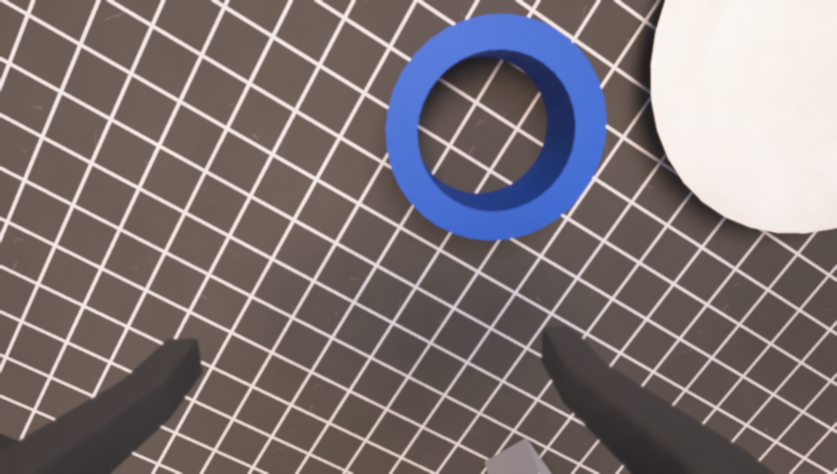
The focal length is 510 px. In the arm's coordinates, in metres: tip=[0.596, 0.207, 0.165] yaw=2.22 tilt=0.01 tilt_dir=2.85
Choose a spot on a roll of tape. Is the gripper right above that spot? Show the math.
Roll of tape: pixel (560, 148)
Where the gripper would land: (384, 219)
Error right in the picture: about 0.093 m
Error up in the picture: about 0.043 m
Picture right, in the arm's axes = (cos(yaw), sin(yaw)) = (cos(2.22), sin(2.22)) = (-0.605, 0.797)
Picture up, in the arm's axes = (-sin(yaw), cos(yaw)) = (-0.797, -0.605)
Move = error right * picture right + error up * picture up = 0.093 * (-0.605, 0.797) + 0.043 * (-0.797, -0.605) = (-0.091, 0.048) m
Goal = tip + move = (0.596, 0.207) + (-0.091, 0.048) = (0.505, 0.255) m
Distance to move = sqrt((-0.091)^2 + 0.048^2) = 0.103 m
Lined up (within 0.02 m)? 0.103 >= 0.02, so no
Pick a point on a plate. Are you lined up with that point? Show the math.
Plate: pixel (751, 108)
Where the gripper would land: (384, 219)
Error right in the picture: about 0.210 m
Error up in the picture: about 0.060 m
Picture right, in the arm's axes = (cos(yaw), sin(yaw)) = (cos(2.22), sin(2.22)) = (-0.605, 0.797)
Picture up, in the arm's axes = (-sin(yaw), cos(yaw)) = (-0.797, -0.605)
Move = error right * picture right + error up * picture up = 0.210 * (-0.605, 0.797) + 0.060 * (-0.797, -0.605) = (-0.175, 0.131) m
Goal = tip + move = (0.596, 0.207) + (-0.175, 0.131) = (0.421, 0.338) m
Distance to move = sqrt((-0.175)^2 + 0.131^2) = 0.219 m
Lined up (within 0.02 m)? 0.219 >= 0.02, so no
